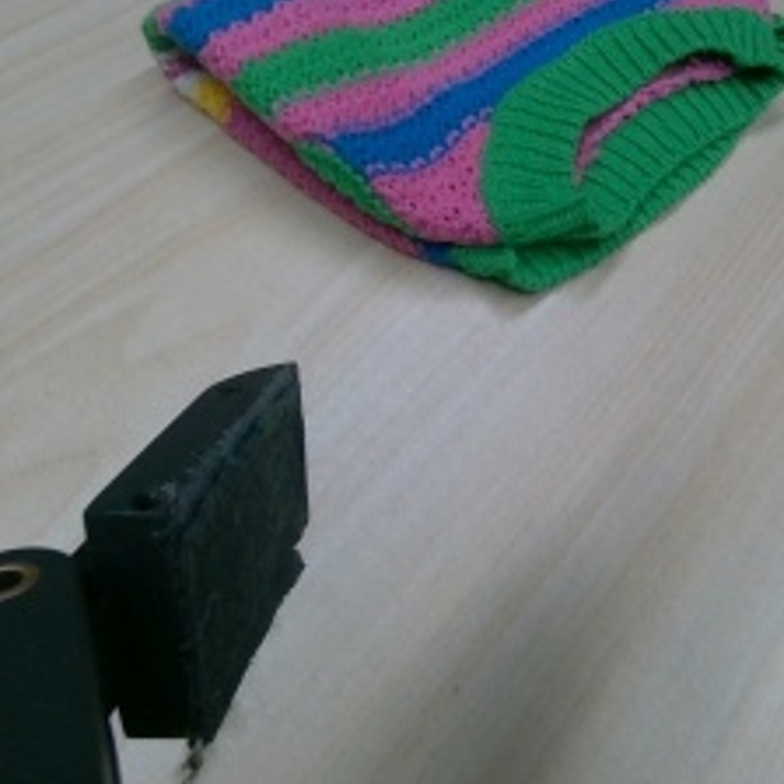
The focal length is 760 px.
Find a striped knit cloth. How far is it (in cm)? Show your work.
Position in the image: (498, 92)
Opposite edges: (211, 117), (754, 117)
Span in the image = 754 - 211 = 543 px
True span ~ 15.2 cm
Depth = focal length * true span / span in the image = 760 * 15.2 / 543 = 21.3 cm
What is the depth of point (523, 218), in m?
0.177
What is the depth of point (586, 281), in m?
0.188
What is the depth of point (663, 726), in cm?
13.5
